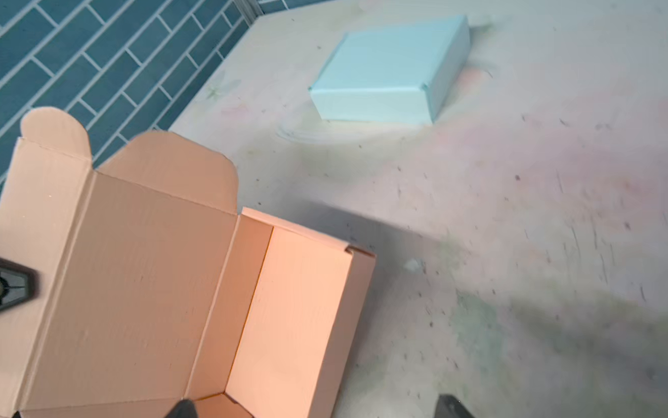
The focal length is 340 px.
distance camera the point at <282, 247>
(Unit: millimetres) 276 mm
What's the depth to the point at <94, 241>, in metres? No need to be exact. 0.19 m
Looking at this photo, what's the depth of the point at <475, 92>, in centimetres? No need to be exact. 36 cm
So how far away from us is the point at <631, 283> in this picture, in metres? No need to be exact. 0.22 m
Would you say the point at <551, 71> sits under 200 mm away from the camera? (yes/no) No
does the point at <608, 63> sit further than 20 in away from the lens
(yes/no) No
